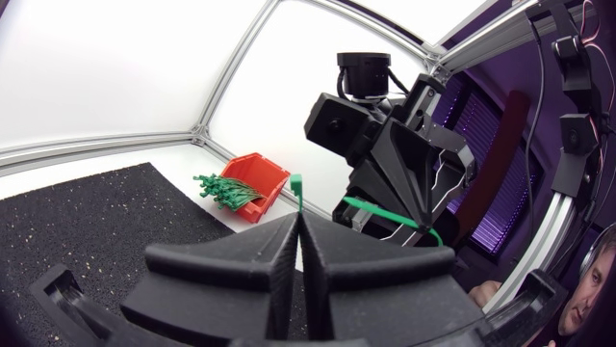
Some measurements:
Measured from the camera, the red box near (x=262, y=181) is 71.9 cm away.
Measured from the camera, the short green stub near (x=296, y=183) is 10.2 cm away.
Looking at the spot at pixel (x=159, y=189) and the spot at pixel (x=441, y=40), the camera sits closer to the spot at pixel (x=159, y=189).
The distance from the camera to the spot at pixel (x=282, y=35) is 77.4 cm.
